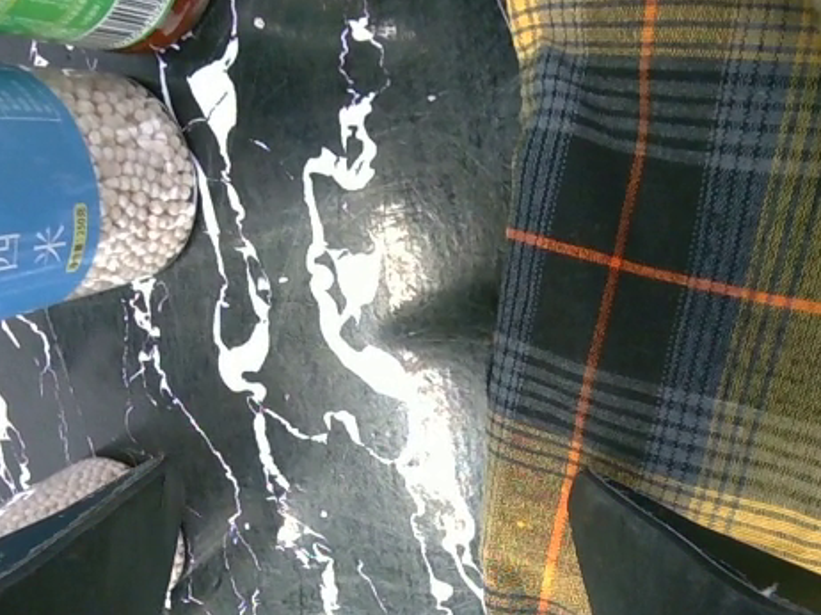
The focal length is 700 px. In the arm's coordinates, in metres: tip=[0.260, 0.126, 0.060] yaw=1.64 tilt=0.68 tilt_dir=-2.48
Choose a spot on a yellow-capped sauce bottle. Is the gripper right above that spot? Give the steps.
Yellow-capped sauce bottle: at (87, 4)
Spot straight below the gripper: (445, 412)
Error right in the picture ≈ -0.065 m
Error up in the picture ≈ 0.099 m
Picture right, in the arm's axes = (cos(yaw), sin(yaw)) = (cos(1.64), sin(1.64)) = (-0.069, 0.998)
Picture up, in the arm's axes = (-sin(yaw), cos(yaw)) = (-0.998, -0.069)
Move = error right × picture right + error up × picture up = -0.065 × (-0.069, 0.998) + 0.099 × (-0.998, -0.069) = (-0.094, -0.072) m
New position = tip + move = (0.260, 0.126) + (-0.094, -0.072) = (0.166, 0.054) m
Length of the move = √((-0.094)² + (-0.072)²) = 0.118 m
Lined up (within 0.02 m)? 0.118 ≥ 0.02, so no
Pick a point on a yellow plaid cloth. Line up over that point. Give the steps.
Yellow plaid cloth: at (718, 299)
Spot straight below the gripper: (445, 412)
Error right in the picture ≈ 0.064 m
Error up in the picture ≈ 0.041 m
Picture right, in the arm's axes = (cos(yaw), sin(yaw)) = (cos(1.64), sin(1.64)) = (-0.069, 0.998)
Picture up, in the arm's axes = (-sin(yaw), cos(yaw)) = (-0.998, -0.069)
Move = error right × picture right + error up × picture up = 0.064 × (-0.069, 0.998) + 0.041 × (-0.998, -0.069) = (-0.045, 0.061) m
New position = tip + move = (0.260, 0.126) + (-0.045, 0.061) = (0.215, 0.187) m
Length of the move = √((-0.045)² + 0.061²) = 0.076 m
Lined up before moving (within 0.02 m)? 0.076 ≥ 0.02, so no
